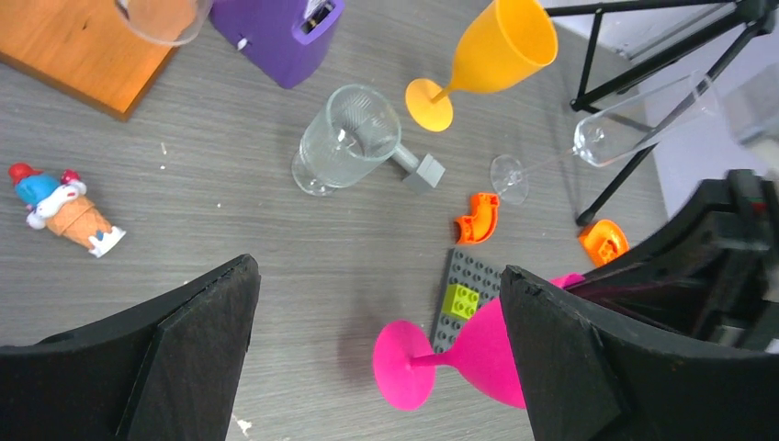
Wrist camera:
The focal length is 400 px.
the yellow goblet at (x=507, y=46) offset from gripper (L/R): 0.114 metres to the right.
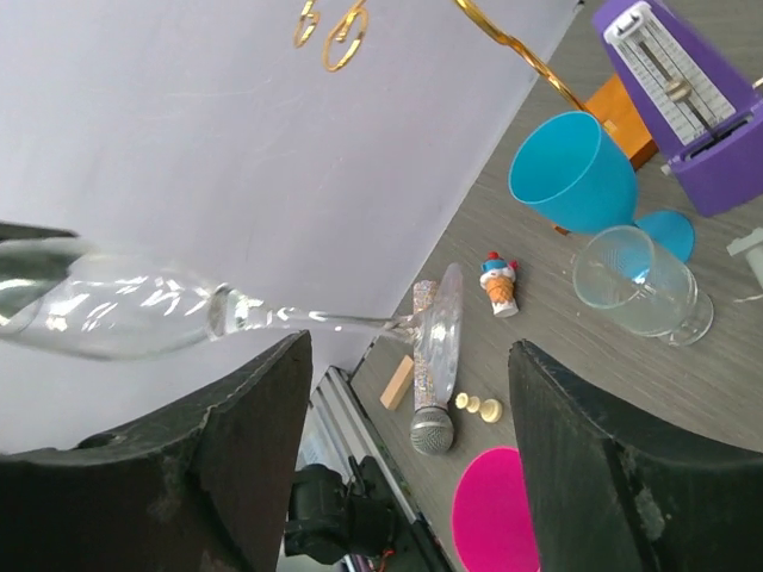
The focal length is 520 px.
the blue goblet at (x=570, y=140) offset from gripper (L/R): 0.130 metres to the right.
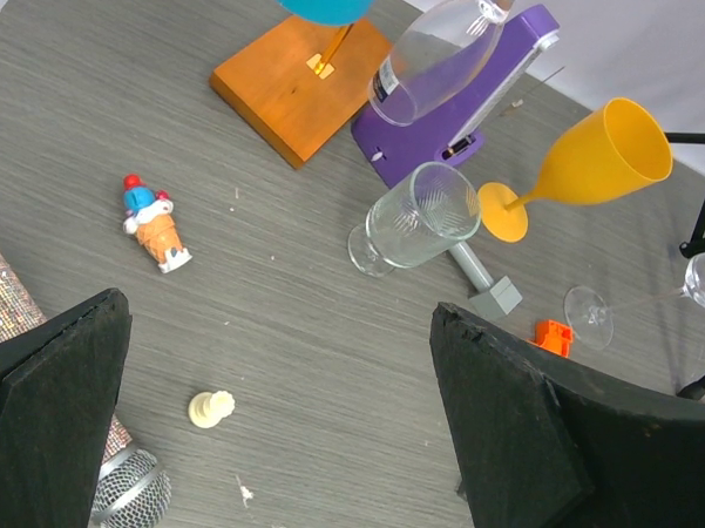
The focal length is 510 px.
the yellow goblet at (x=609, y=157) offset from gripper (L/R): 0.274 metres to the right.
